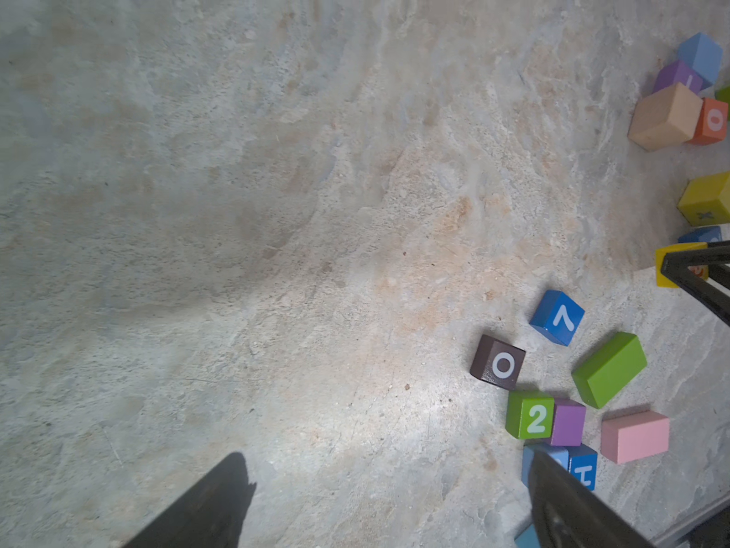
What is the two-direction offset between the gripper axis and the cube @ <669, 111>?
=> It's 20.6 cm right and 9.5 cm up in the gripper's frame.
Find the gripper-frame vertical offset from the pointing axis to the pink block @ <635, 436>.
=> Move the gripper 13.2 cm down.
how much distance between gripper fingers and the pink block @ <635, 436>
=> The gap is 27.1 cm.
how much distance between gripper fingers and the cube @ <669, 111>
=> The gap is 29.9 cm.
